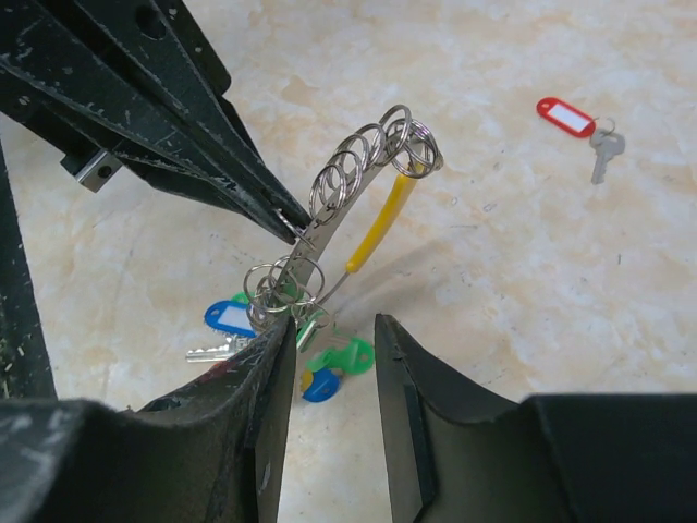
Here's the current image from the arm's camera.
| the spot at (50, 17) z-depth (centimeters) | 11.3 |
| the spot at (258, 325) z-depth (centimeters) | 19.1 |
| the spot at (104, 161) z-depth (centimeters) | 17.8 |
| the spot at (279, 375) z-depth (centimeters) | 10.3 |
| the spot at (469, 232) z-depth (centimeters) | 29.7 |
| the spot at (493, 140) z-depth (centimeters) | 33.1 |
